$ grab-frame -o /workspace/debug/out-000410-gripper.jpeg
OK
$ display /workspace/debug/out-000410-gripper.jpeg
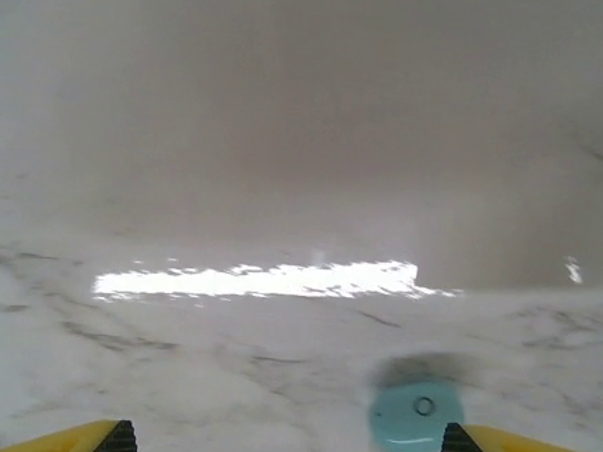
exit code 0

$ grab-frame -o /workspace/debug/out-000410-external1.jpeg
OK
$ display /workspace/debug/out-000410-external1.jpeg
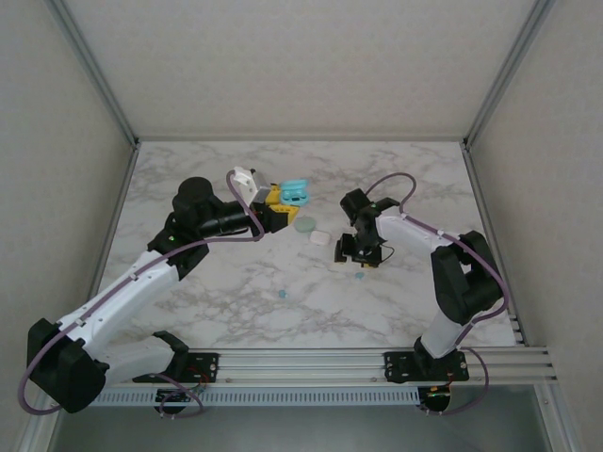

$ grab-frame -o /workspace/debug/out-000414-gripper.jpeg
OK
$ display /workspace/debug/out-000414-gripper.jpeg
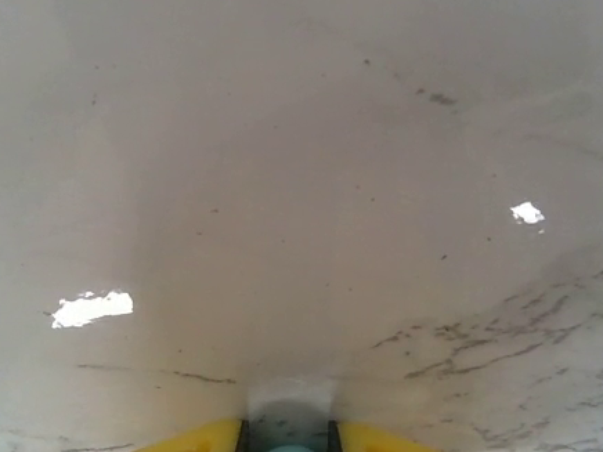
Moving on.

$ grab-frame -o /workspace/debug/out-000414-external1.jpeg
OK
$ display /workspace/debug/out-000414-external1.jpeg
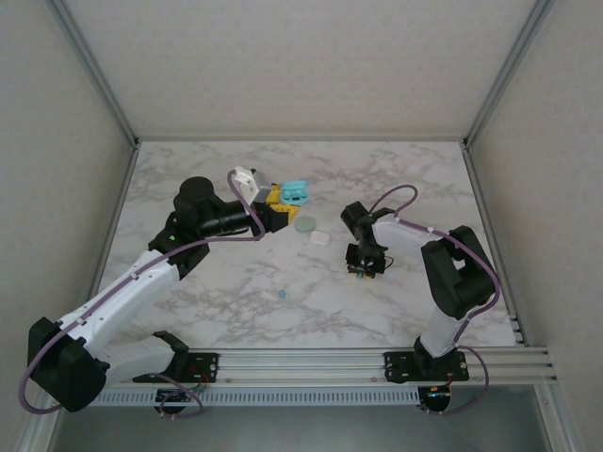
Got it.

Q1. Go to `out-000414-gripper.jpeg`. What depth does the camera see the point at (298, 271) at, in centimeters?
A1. 7.5cm

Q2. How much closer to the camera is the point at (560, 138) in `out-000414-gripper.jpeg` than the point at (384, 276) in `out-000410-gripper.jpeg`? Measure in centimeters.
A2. 5.0cm

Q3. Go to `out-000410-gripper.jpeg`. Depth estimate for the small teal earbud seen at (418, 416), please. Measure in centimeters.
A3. 11.7cm

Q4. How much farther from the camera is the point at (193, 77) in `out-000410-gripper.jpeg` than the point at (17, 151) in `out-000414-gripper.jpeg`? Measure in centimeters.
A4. 3.6cm

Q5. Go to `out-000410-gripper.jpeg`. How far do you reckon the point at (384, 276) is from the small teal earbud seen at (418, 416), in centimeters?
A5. 3.2cm

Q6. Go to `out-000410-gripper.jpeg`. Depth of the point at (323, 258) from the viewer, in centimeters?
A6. 11.6cm

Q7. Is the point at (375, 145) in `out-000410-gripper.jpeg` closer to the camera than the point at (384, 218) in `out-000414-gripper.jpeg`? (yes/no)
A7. no

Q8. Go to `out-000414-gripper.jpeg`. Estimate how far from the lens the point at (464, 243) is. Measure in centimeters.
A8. 7.3cm

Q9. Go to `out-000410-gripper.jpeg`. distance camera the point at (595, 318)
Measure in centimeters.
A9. 11.4cm

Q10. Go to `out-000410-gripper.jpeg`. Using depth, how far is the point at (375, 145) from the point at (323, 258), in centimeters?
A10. 2.7cm

